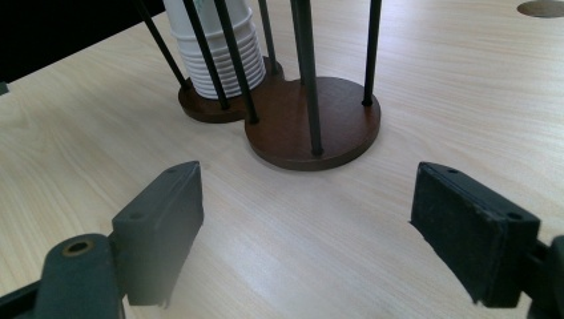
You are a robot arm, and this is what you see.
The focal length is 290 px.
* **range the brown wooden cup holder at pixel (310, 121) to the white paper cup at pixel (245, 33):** 11.6 cm.
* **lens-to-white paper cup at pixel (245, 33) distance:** 24.2 cm.
